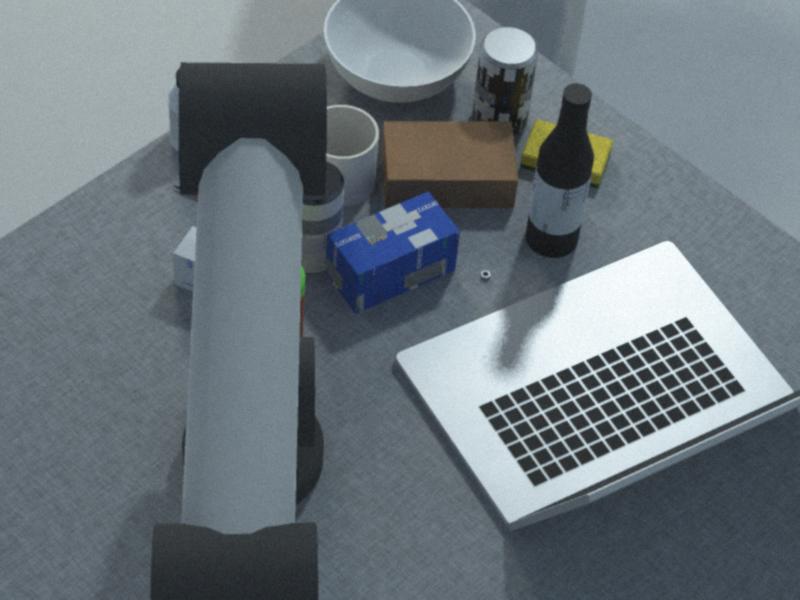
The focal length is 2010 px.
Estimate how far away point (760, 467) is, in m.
2.083
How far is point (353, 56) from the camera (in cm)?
240.5
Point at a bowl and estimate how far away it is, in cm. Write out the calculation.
Location: (399, 46)
Opposite edges: (328, 51), (471, 51)
Span in pixels = 471 − 328 = 143 px
Actual span ≈ 16.9 cm
Depth = focal length × actual span / span in pixels = 2010 × 16.9 / 143 = 237.5 cm
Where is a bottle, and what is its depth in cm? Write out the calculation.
Location: (562, 178)
Opposite edges: (536, 165), (590, 174)
Span in pixels = √((590 − 536)² + (174 − 165)²) = 55 px
Actual span ≈ 5.9 cm
Depth = focal length × actual span / span in pixels = 2010 × 5.9 / 55 = 215.6 cm
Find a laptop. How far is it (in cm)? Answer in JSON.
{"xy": [593, 385], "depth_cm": 212.0}
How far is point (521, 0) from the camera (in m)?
3.456
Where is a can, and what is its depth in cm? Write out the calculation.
Location: (505, 78)
Opposite edges: (498, 121), (512, 28)
Span in pixels = √((512 − 498)² + (121 − 28)²) = 94 px
Actual span ≈ 11.0 cm
Depth = focal length × actual span / span in pixels = 2010 × 11.0 / 94 = 235.2 cm
